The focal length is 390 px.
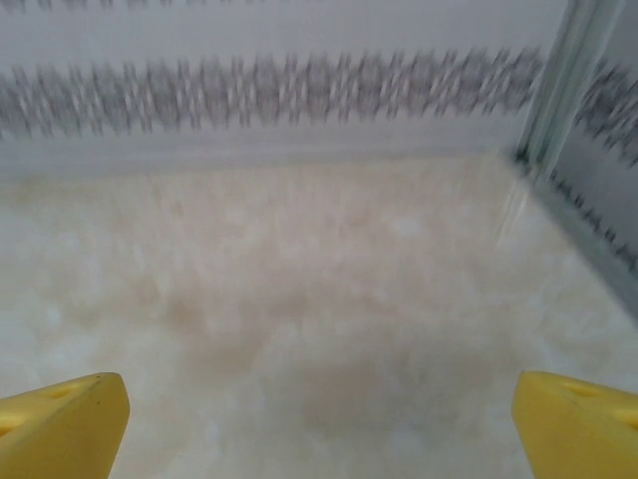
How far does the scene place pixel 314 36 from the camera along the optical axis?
422 millimetres

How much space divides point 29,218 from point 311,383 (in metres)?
0.350

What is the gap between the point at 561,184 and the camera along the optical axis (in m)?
0.479

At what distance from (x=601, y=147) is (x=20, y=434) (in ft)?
1.691

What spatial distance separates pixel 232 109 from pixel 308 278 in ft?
0.830

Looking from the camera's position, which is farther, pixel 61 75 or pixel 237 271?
pixel 61 75

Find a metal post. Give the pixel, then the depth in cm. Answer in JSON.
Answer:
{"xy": [558, 91], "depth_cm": 45.6}

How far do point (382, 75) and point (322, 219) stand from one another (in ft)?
0.640

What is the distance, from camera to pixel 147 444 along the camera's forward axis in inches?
9.07

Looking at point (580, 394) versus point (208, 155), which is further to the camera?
point (208, 155)

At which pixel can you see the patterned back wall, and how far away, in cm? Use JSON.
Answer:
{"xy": [250, 91], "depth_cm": 45.6}

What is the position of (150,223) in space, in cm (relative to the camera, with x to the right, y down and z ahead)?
(-16.9, -2.1, 39.2)

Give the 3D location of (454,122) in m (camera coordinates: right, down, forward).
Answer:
(0.171, -0.154, 0.495)

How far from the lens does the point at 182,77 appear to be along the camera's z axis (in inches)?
17.35

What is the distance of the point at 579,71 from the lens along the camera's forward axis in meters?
0.432

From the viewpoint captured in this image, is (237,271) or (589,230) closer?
(237,271)

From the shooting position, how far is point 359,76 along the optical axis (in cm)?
45.2

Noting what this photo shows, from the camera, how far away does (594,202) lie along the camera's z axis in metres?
0.426

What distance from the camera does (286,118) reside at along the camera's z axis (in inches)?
18.81
